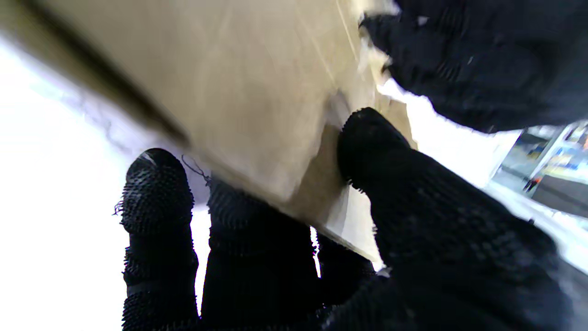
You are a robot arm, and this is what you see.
Pick the farther one: the spot at pixel (x=94, y=202) or the spot at pixel (x=554, y=199). -> the spot at pixel (x=554, y=199)
What's the depth of the spot at pixel (x=438, y=40) in this frame? Say it as you would aloud. -> one hundred twelve millimetres
Estimate the true distance between the spot at pixel (x=69, y=128) and the spot at pixel (x=64, y=177). Say it as you would aloud. -> twenty-two millimetres
